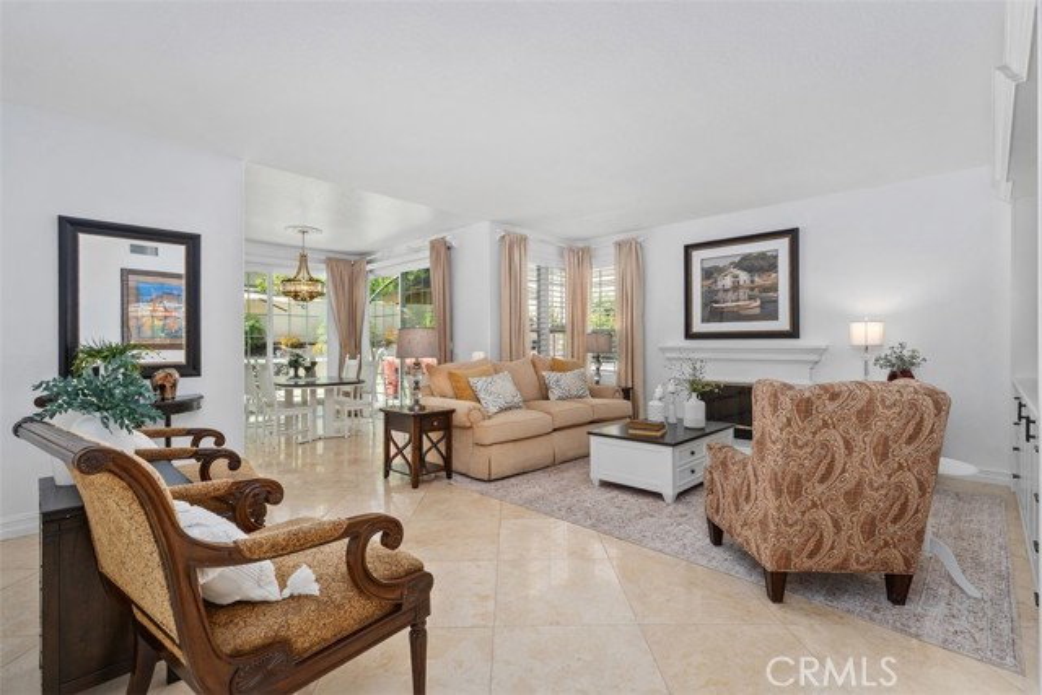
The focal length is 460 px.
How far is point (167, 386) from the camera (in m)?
3.295
